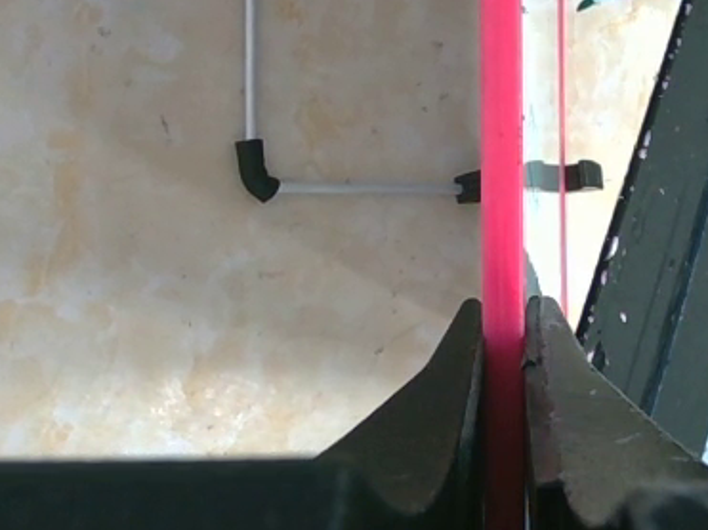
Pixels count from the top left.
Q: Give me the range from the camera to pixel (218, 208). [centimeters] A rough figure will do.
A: 34 cm.
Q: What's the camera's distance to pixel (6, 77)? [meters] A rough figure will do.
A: 0.30 m.
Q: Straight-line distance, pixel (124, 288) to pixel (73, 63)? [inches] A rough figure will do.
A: 3 in.
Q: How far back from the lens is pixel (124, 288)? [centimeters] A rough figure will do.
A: 32 cm.
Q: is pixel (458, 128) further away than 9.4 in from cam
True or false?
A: True.
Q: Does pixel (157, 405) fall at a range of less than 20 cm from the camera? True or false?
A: False.
